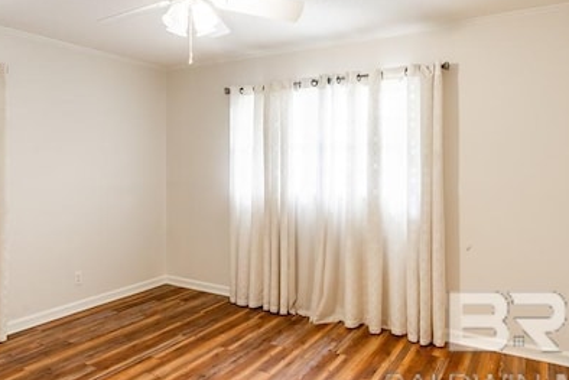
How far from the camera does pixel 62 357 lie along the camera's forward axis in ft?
10.3

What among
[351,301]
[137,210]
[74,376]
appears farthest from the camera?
[137,210]

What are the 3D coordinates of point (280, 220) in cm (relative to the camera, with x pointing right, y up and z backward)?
(-4, -28, -415)

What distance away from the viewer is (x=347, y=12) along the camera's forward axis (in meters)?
3.07

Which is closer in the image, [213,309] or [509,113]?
[509,113]

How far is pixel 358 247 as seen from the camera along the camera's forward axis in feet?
12.6

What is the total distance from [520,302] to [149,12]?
340 centimetres

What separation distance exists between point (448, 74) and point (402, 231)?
1.30 meters

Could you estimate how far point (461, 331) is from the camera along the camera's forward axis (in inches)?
138

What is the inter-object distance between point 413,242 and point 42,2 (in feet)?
10.6

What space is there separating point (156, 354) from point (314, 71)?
2.72 m

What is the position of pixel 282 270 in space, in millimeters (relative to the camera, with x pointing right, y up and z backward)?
(-32, -749, -4145)

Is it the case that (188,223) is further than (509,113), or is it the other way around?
(188,223)

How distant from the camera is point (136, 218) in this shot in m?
4.63

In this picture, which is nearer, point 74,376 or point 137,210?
point 74,376

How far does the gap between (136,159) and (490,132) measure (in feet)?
11.1

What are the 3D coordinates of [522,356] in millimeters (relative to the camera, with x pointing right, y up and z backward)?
(1690, -1179, -3315)

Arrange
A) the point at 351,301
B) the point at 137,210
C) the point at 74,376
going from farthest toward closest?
the point at 137,210, the point at 351,301, the point at 74,376

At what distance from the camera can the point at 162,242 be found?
196 inches

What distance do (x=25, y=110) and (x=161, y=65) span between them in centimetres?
163

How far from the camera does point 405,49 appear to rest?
359cm

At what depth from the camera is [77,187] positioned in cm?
399

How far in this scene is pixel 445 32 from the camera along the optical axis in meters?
3.42
